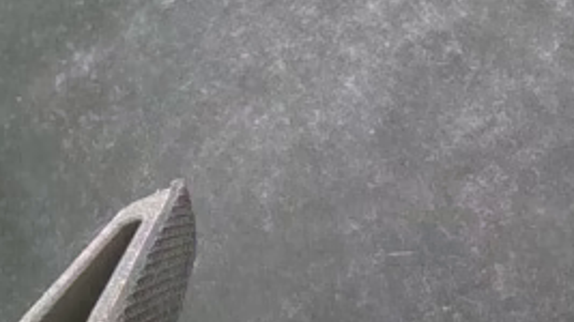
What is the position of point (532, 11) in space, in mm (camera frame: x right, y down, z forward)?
(78, -48, 220)

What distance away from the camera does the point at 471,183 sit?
0.201m

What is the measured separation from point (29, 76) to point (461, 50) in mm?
165

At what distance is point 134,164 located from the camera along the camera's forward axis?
25.0cm

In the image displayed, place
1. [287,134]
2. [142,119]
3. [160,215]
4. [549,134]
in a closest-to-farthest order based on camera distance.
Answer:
[160,215], [549,134], [287,134], [142,119]

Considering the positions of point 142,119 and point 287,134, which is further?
point 142,119

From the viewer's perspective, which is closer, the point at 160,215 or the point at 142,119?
the point at 160,215

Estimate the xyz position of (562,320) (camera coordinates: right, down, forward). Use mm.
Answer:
(73, 42, 174)

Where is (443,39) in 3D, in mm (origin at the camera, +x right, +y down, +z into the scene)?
(51, -39, 227)

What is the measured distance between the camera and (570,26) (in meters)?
0.212

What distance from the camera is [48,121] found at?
27.4 centimetres

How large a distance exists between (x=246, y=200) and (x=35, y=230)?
78 mm

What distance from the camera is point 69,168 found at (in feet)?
0.852

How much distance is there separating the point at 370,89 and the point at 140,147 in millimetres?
83

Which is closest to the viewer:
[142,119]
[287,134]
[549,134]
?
[549,134]

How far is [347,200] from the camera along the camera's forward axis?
0.214m

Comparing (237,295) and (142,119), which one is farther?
(142,119)

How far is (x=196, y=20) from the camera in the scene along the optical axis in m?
0.270

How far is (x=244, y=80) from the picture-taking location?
0.250m

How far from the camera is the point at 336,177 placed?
0.219m

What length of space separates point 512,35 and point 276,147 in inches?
3.28

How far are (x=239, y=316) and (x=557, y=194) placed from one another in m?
0.100

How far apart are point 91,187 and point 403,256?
0.115 m
